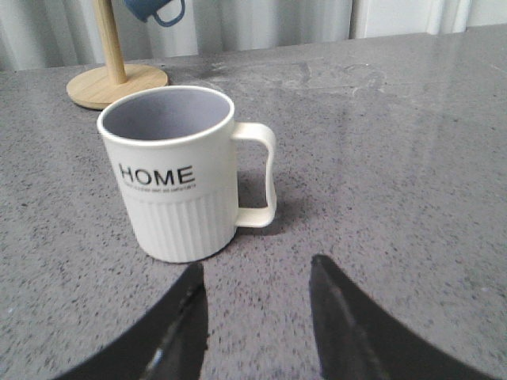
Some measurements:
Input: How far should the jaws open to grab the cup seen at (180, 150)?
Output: About 0.102 m across.
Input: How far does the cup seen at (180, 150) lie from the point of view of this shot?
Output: 0.215 m or so.
